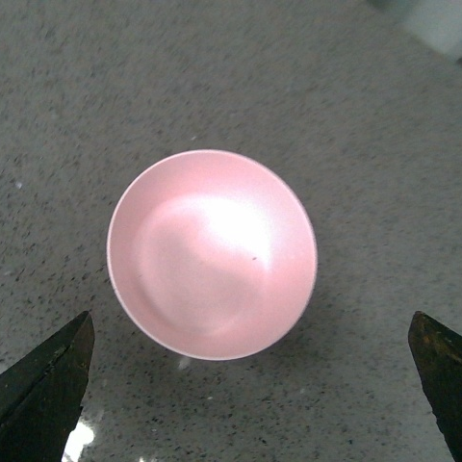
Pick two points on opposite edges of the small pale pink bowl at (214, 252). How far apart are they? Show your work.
True size ≈ 12.1 cm
Edge pixels: (107, 255), (316, 255)
Size in the image = 316 − 107 = 209 px
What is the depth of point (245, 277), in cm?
26.3
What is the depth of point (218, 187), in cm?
25.5
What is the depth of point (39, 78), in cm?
27.1
